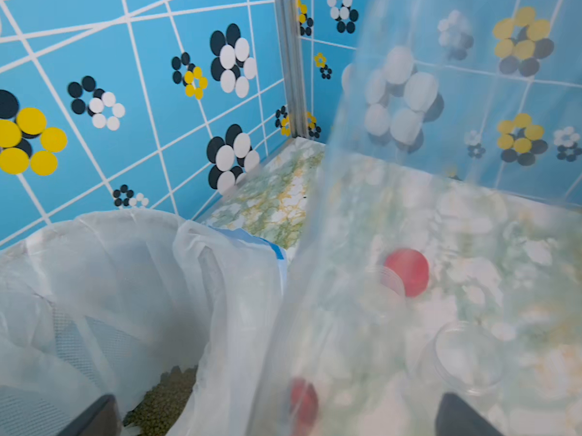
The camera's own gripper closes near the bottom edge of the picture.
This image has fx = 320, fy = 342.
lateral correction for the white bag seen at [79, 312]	Left: 20 centimeters.
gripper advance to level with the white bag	20 centimeters.
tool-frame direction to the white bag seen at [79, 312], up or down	Down.
